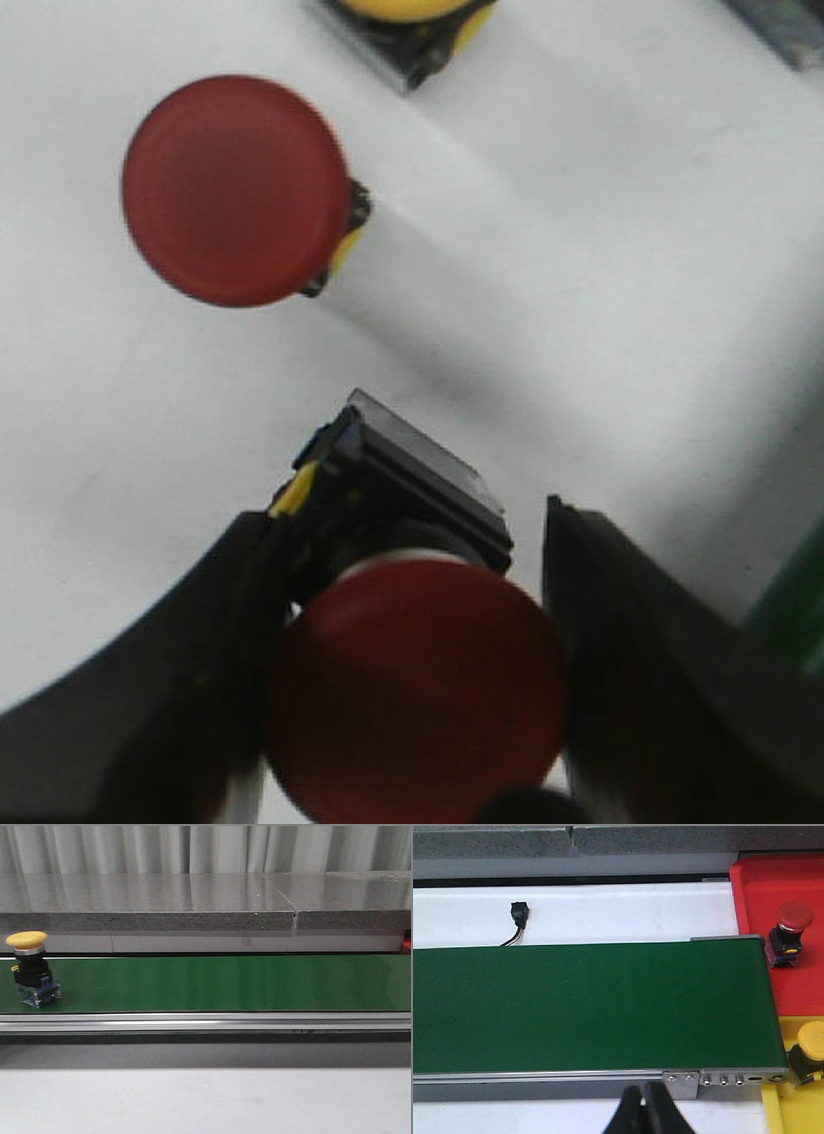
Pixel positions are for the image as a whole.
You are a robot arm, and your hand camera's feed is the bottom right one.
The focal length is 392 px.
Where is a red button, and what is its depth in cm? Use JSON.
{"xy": [793, 915], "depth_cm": 42.2}
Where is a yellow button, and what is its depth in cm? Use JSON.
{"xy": [819, 1041], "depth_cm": 34.3}
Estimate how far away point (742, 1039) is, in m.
0.357
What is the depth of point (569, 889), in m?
0.576
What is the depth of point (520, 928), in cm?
53.4
